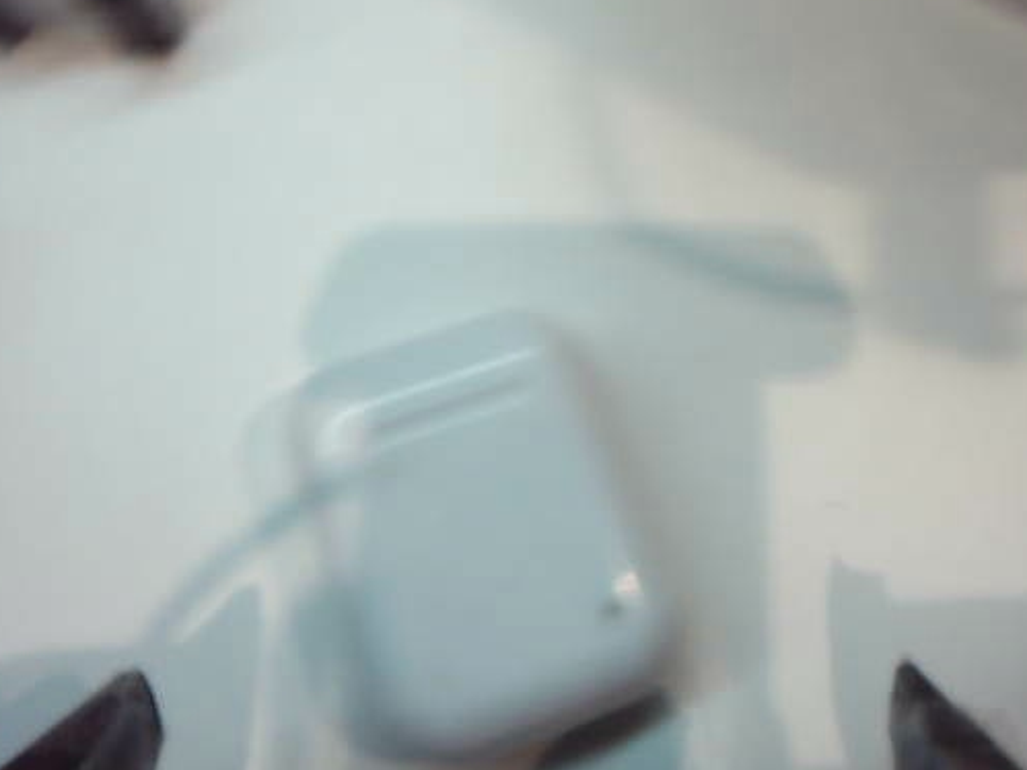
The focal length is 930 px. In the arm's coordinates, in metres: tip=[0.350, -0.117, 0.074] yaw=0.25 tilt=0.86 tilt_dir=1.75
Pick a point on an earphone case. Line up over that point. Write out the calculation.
Earphone case: pixel (480, 546)
Where the gripper would land: (521, 697)
Gap right in the picture: about -0.006 m
Gap up in the picture: about 0.019 m
Picture right, in the arm's axes = (cos(yaw), sin(yaw)) = (cos(0.25), sin(0.25)) = (0.969, 0.247)
Picture up, in the arm's axes = (-sin(yaw), cos(yaw)) = (-0.247, 0.969)
Move = gap right * picture right + gap up * picture up = -0.006 * (0.969, 0.247) + 0.019 * (-0.247, 0.969) = (-0.011, 0.017) m
Target = tip + move = (0.350, -0.117) + (-0.011, 0.017) = (0.339, -0.100) m
Length of the move = sqrt((-0.011)^2 + 0.017^2) = 0.02025 m
Already lined up (within 0.02 m)? 0.02025 >= 0.02, so no
